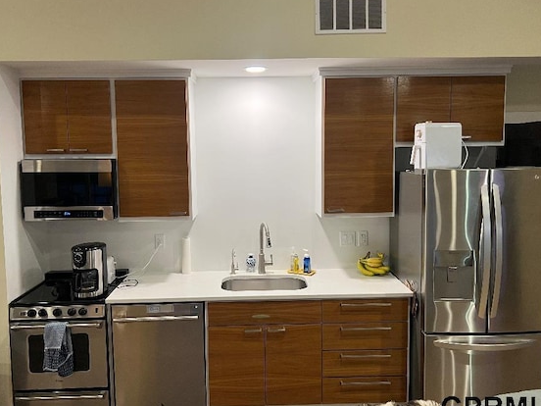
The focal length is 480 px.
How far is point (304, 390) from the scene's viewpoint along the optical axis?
10.9ft

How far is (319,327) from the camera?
10.7 ft

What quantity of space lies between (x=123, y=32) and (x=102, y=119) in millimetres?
654

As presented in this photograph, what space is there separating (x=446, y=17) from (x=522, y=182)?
114 centimetres

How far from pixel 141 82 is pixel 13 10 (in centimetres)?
88

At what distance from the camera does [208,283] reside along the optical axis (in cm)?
353

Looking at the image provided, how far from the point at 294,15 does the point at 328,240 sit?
1.77 m

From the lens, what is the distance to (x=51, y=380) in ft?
10.3

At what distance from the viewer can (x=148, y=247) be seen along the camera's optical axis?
12.6 feet

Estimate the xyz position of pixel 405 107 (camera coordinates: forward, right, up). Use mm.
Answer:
(3416, 956, 679)

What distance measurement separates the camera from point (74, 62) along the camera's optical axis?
3.02m

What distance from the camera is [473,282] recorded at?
3.05 metres

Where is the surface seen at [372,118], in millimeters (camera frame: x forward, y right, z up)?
(3427, 729, 605)

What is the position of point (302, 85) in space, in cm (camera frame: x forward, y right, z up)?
(378, 25, 92)

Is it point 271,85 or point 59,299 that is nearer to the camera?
point 59,299

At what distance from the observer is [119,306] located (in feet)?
10.4

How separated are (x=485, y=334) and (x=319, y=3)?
235 centimetres

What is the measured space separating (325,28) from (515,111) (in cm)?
177

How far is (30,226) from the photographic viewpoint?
3521 mm
